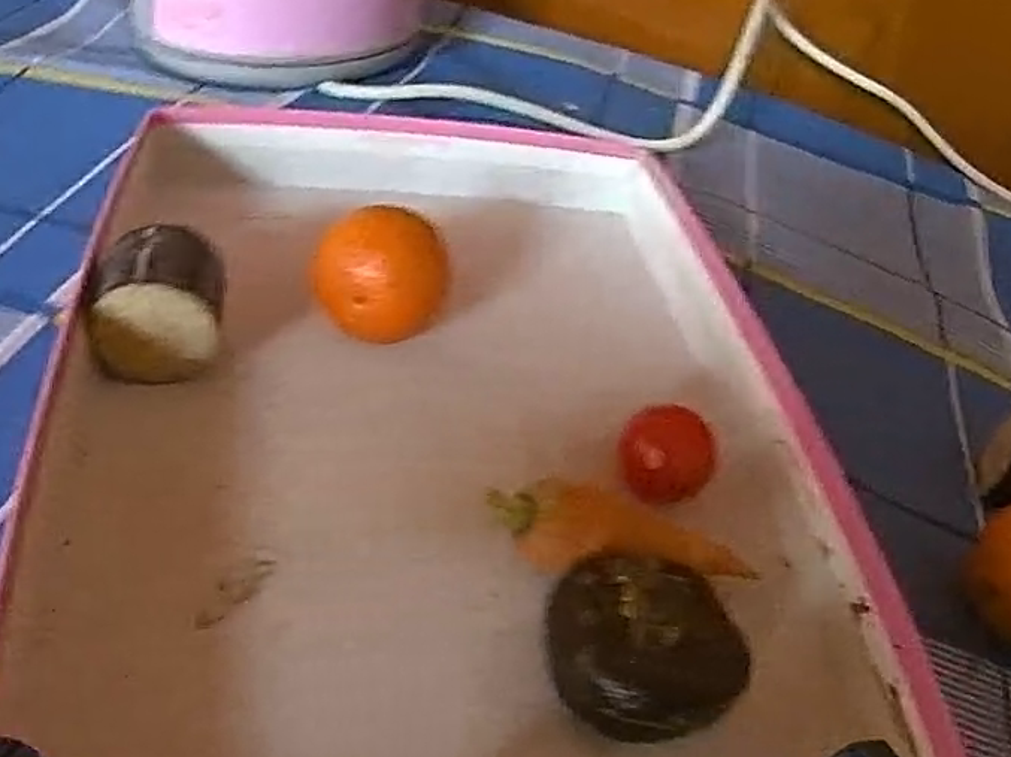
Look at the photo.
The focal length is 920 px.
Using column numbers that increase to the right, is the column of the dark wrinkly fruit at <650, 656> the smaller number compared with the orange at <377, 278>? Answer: No.
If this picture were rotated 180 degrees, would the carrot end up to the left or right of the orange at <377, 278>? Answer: Left.
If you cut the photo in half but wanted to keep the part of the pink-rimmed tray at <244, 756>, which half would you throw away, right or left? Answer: Right.
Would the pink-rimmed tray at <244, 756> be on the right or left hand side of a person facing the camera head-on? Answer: Right.
